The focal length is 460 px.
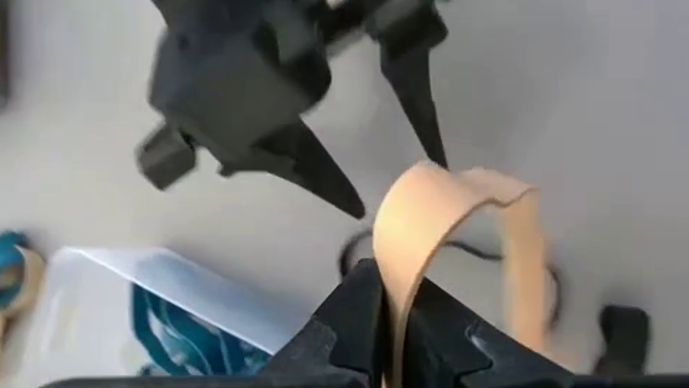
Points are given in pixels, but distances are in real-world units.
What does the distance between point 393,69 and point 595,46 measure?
0.524 ft

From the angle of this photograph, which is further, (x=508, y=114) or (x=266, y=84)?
(x=508, y=114)

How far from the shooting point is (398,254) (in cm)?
9.0

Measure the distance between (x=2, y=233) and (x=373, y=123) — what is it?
14.44 inches

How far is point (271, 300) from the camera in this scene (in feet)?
1.137

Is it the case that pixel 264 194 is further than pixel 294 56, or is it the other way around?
pixel 264 194

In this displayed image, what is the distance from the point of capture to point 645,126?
267 millimetres

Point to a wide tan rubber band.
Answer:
(450,198)

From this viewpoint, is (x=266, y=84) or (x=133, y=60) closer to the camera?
(x=266, y=84)

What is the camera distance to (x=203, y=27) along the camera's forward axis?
14.4 cm

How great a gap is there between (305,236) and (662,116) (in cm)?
23.5

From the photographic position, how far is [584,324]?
279mm

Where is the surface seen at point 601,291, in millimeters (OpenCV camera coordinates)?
(154, 59, 276)

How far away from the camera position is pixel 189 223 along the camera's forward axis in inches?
14.54

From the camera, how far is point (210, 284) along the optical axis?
345mm

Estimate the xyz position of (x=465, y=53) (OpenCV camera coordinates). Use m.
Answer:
(0.078, -0.090, 0.299)

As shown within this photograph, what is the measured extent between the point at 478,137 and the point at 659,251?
123mm

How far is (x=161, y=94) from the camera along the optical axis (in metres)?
0.141
